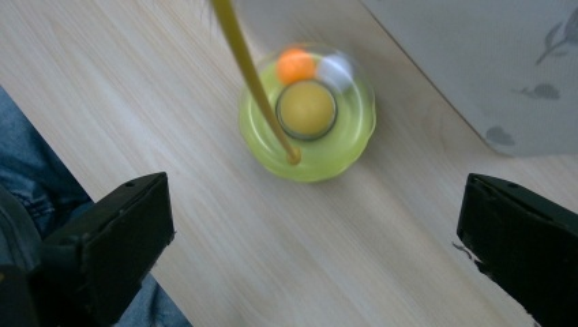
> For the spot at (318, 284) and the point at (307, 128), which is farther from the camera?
The spot at (318, 284).
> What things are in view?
Green round dish, orange and white balls, yellow stick, patterned sheet, denim, black gripper fingers
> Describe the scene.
A yellow-green round dish sits on a light wood-grain surface, with an orange ball, a whitish ball and a round yellowish piece in it. A long yellow stick reaches into the dish from above. Black gripper fingers show at both sides, with blue denim on the left and a pale leaf-patterned sheet at the upper right.
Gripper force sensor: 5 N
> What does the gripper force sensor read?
The gripper force sensor reads 5 N.
